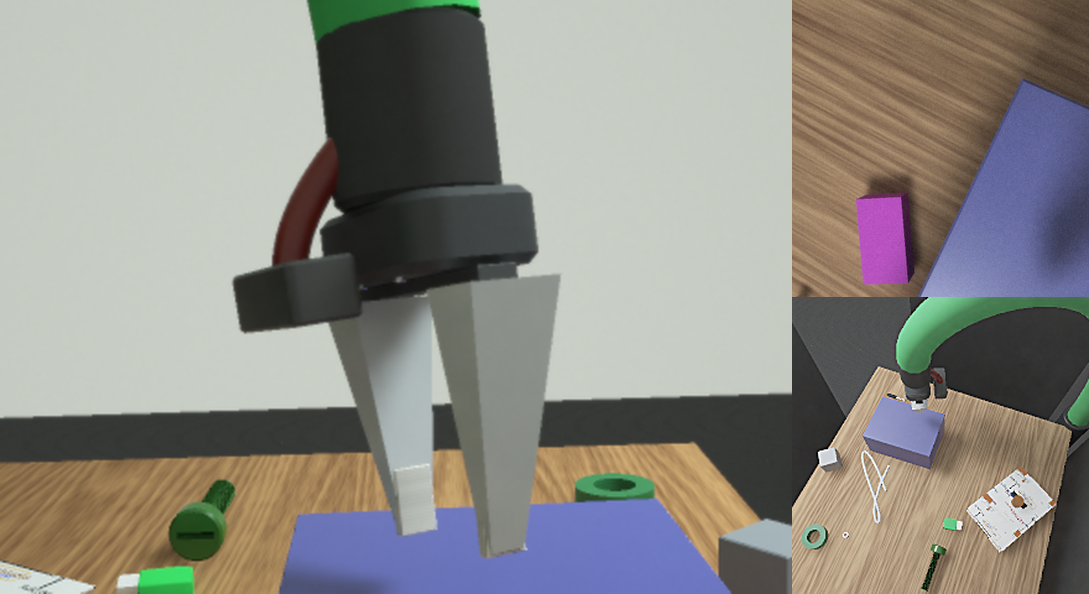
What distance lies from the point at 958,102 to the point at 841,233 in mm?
100

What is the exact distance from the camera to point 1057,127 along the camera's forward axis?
110 millimetres

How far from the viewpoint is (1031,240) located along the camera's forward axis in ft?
0.368

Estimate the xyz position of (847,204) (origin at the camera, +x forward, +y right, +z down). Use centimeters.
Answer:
(21.9, -5.3, 3.2)

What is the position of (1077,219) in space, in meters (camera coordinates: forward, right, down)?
(0.110, 0.039, 0.020)

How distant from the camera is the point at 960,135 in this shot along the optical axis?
0.208m

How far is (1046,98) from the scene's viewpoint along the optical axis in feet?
0.361

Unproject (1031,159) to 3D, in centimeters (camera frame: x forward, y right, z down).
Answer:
(11.1, 2.6, 0.3)

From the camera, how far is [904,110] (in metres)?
0.212

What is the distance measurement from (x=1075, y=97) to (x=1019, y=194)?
0.347 feet

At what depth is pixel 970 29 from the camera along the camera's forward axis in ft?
0.674

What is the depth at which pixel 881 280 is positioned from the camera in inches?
7.90

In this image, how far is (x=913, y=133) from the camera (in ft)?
0.695

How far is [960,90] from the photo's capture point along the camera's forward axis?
8.16 inches
